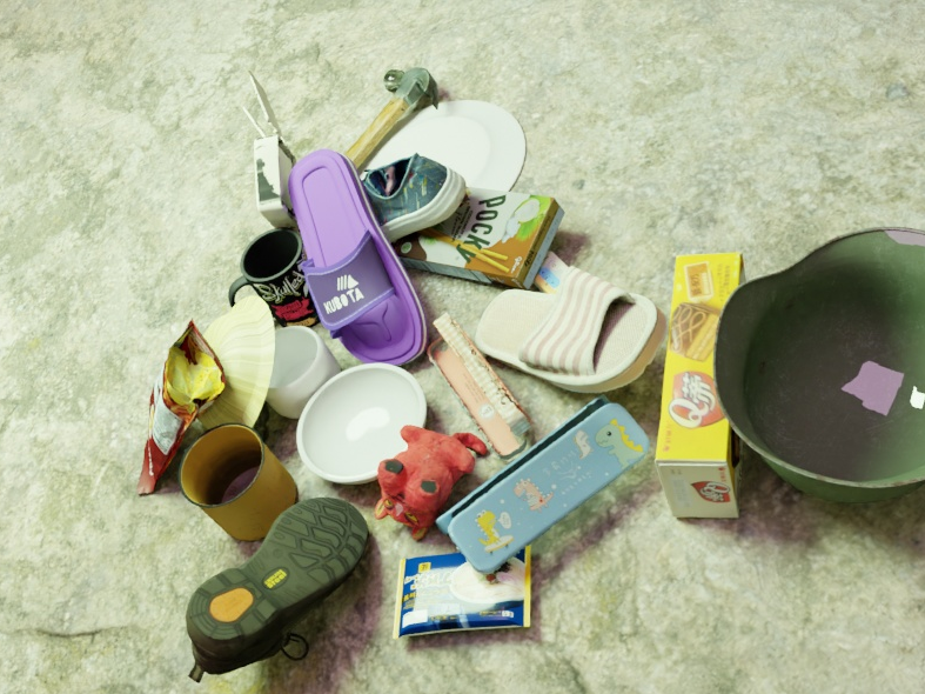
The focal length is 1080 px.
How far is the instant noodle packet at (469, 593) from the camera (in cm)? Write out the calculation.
Edge pixels: (396, 597), (530, 586)
Physical size ~ 12.9 cm
Size in pixels = sqrt((530 - 396)**2 + (597 - 586)**2) = 134 px
Distance from the camera = focal length * physical size / size in pixels = 1080 * 12.9 / 134 = 104.0 cm
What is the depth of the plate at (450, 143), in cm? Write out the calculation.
Edge pixels: (368, 195), (520, 126)
Physical size ~ 21.3 cm
Size in pixels = sqrt((520 - 368)**2 + (195 - 126)**2) = 167 px
Distance from the camera = focal length * physical size / size in pixels = 1080 * 21.3 / 167 = 137.7 cm
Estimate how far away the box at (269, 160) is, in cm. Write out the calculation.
Edge pixels: (251, 72), (272, 225)
Physical size ~ 18.9 cm
Size in pixels = sqrt((272 - 251)**2 + (225 - 72)**2) = 154 px
Distance from the camera = focal length * physical size / size in pixels = 1080 * 18.9 / 154 = 132.5 cm
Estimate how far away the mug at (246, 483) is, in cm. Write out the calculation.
Edge pixels: (195, 440), (278, 517)
Physical size ~ 12.2 cm
Size in pixels = sqrt((278 - 195)**2 + (517 - 440)**2) = 113 px
Distance from the camera = focal length * physical size / size in pixels = 1080 * 12.2 / 113 = 116.6 cm
